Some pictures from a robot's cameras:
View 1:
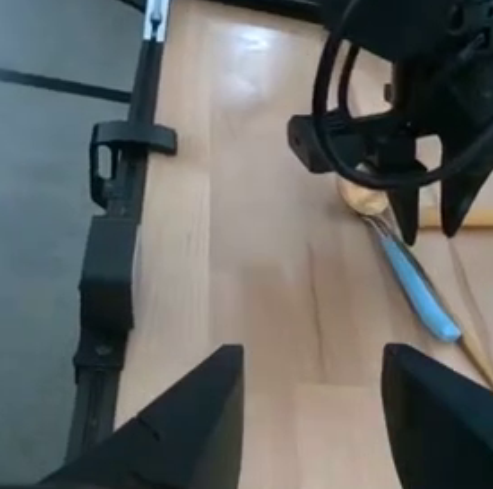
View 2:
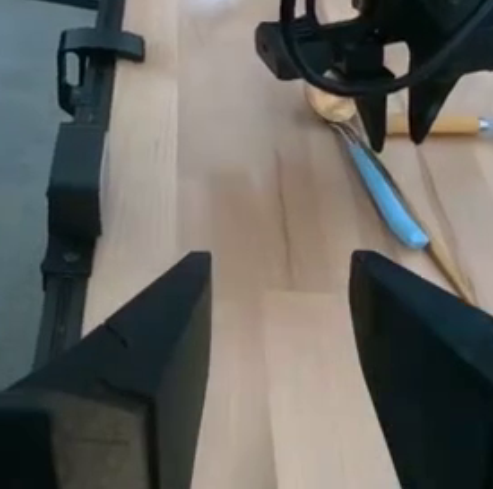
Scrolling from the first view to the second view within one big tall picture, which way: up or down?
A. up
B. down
B

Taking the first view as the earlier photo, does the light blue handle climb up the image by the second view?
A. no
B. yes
B

